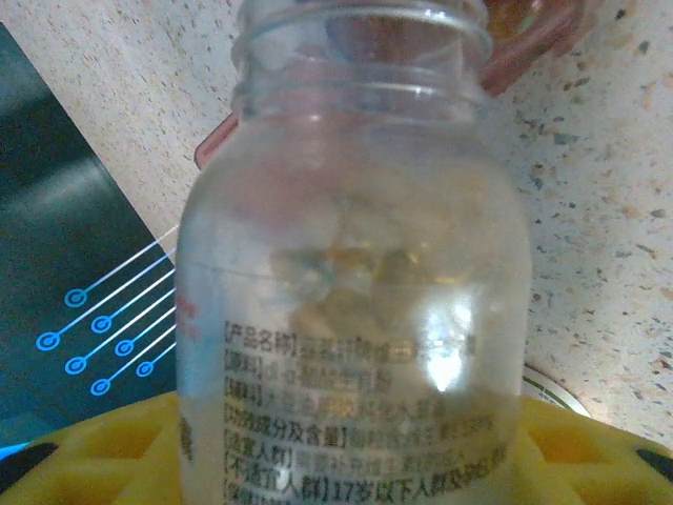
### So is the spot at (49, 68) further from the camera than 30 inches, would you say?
No.

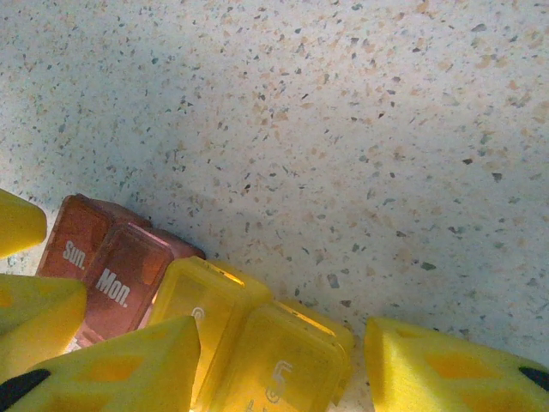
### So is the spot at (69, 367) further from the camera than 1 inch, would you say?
Yes.

